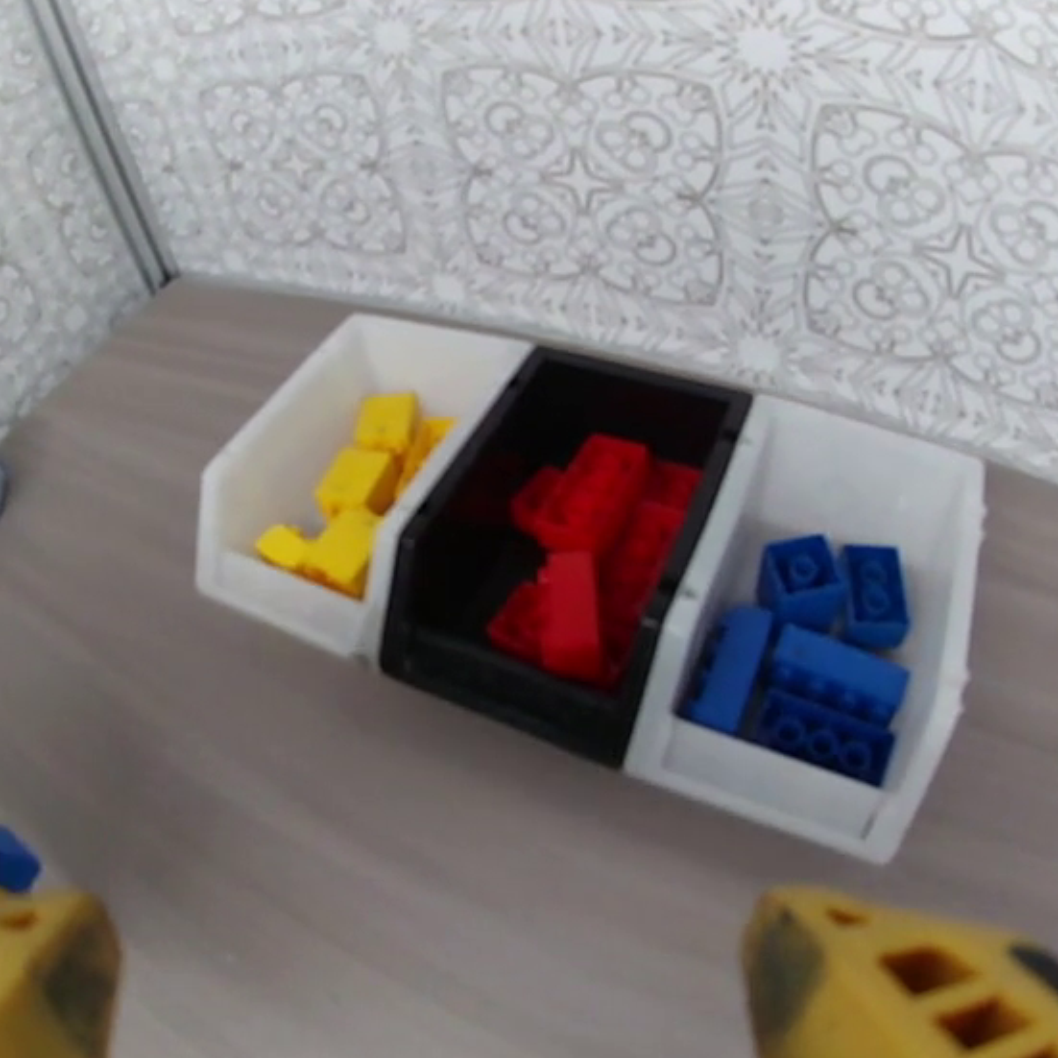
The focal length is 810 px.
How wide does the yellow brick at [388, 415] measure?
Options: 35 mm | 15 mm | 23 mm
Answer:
35 mm
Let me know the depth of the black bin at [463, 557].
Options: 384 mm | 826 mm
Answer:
384 mm
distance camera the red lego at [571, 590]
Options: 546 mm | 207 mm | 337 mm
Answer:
337 mm
